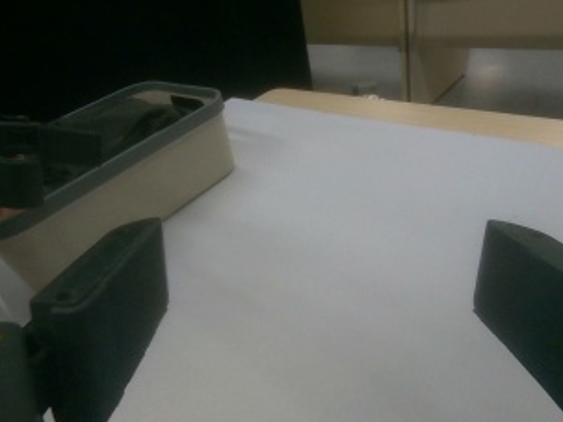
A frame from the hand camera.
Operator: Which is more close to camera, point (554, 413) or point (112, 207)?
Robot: point (554, 413)
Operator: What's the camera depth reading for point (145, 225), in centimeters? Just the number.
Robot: 8.8
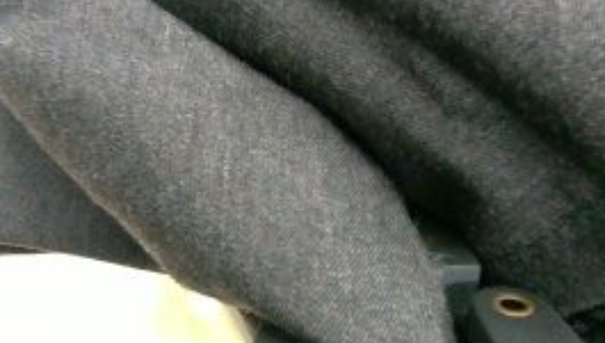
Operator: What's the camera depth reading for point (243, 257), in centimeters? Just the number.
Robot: 6.9
